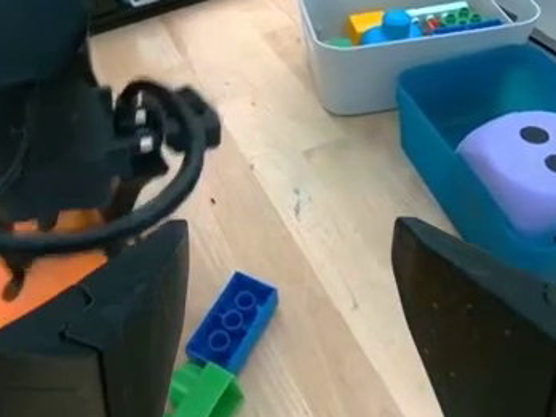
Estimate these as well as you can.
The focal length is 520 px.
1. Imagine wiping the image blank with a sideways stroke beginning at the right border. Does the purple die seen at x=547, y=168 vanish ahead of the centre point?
yes
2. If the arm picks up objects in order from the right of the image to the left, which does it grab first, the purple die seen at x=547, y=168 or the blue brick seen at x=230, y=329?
the purple die
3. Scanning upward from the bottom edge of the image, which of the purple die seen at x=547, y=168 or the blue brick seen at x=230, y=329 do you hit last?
the purple die
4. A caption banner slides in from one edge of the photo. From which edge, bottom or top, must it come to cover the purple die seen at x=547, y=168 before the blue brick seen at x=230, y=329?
top
